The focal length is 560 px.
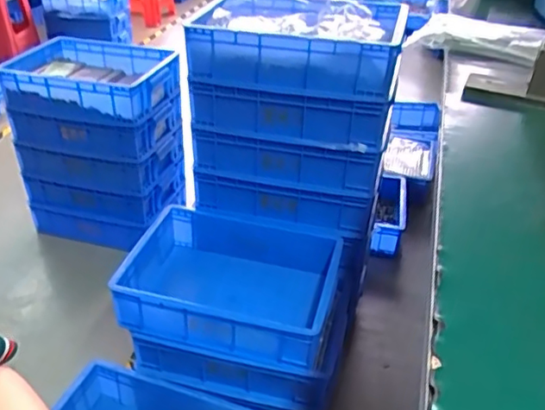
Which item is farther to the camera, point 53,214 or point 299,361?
point 53,214

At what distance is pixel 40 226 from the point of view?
65.94 inches

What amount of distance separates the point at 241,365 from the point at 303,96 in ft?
1.72

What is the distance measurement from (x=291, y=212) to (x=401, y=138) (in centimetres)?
90.3

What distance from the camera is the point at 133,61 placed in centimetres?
159.0

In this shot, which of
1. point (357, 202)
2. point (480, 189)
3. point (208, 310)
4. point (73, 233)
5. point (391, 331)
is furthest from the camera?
point (73, 233)

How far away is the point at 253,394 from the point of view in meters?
1.09

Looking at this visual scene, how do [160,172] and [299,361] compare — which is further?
[160,172]

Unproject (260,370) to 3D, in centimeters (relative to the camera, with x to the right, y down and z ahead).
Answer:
(-2.2, 31.2, 104.8)

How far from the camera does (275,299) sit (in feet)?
4.08

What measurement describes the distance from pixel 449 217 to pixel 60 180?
1.28 m

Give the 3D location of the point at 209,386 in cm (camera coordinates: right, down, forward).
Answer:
(-12.7, 36.2, 110.6)

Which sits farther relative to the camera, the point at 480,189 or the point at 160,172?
the point at 160,172

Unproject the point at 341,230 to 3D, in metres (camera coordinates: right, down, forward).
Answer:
(0.148, 0.056, 1.212)

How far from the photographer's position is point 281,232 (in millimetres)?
1230

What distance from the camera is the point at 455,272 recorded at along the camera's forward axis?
1.393 ft

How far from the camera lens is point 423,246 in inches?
62.60

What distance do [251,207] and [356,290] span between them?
0.33 m

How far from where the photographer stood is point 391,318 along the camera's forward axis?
1.38 metres

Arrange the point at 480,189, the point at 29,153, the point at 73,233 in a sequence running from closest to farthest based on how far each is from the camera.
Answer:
the point at 480,189, the point at 29,153, the point at 73,233

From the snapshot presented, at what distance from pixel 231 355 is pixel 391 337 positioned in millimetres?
465

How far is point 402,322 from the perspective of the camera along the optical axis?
1357 mm

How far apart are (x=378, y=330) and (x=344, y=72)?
0.65m
